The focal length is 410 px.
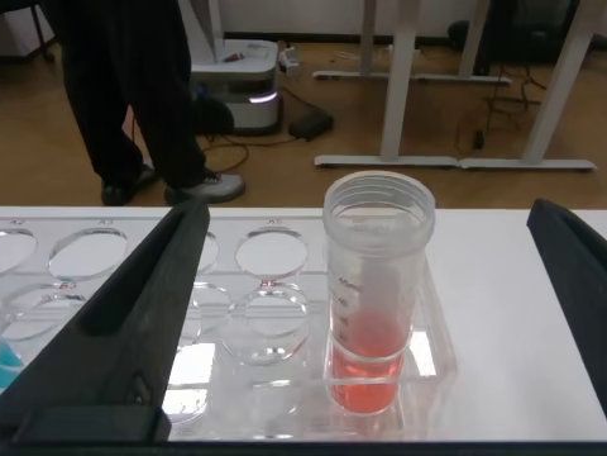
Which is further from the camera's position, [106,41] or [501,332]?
[106,41]

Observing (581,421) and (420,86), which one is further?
(420,86)

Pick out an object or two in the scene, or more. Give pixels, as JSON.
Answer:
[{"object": "clear rack", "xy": [105, 274]}]

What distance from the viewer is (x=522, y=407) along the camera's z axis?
7.16 inches

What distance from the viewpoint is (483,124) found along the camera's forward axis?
76.11 inches

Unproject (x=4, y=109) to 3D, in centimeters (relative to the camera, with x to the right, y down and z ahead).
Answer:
(-141.4, -56.3, 204.8)

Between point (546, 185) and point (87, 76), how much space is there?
162.4 centimetres

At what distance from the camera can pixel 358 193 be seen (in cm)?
10.8

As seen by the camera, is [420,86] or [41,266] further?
[420,86]

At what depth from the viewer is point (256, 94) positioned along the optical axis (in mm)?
1775

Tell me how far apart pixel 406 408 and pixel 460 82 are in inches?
99.30

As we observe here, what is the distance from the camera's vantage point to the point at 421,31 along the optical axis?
285.9 cm

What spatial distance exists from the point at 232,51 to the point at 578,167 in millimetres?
1578

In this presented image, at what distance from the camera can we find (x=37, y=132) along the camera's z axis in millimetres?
1882

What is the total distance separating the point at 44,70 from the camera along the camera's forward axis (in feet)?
7.994

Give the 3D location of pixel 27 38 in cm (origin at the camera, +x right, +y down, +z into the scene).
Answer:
(-158.7, -109.3, 247.5)

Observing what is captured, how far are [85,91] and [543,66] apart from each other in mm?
2711

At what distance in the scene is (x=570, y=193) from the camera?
59.18 inches
